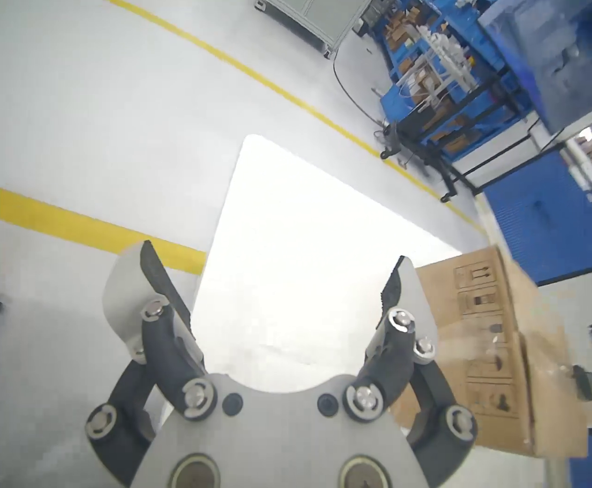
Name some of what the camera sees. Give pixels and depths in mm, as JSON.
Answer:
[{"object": "box", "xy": [492, 352], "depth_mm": 246}, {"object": "trolley", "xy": [445, 101], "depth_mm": 2329}, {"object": "table", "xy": [301, 259], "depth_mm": 319}]

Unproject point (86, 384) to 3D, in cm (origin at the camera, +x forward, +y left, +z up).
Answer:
(50.2, 54.4, -36.6)

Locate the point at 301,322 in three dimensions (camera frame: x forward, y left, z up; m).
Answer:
(0.283, -0.007, -0.100)

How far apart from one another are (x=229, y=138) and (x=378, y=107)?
2.235 m

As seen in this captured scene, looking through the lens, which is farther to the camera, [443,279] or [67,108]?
[67,108]

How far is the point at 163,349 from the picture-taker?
0.065 meters

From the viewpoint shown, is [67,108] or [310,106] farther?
[310,106]

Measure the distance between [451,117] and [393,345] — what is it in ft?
9.283

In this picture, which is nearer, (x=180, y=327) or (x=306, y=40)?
(x=180, y=327)

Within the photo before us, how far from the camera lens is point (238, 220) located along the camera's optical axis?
286mm

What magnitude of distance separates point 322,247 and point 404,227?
26.4cm

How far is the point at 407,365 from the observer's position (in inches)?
2.72

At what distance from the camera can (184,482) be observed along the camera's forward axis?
1.66 inches

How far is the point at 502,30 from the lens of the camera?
4.521ft

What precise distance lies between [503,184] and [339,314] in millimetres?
3920

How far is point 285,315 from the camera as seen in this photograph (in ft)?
0.900

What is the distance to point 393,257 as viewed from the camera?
44.5 centimetres

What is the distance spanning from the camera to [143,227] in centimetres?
78.3
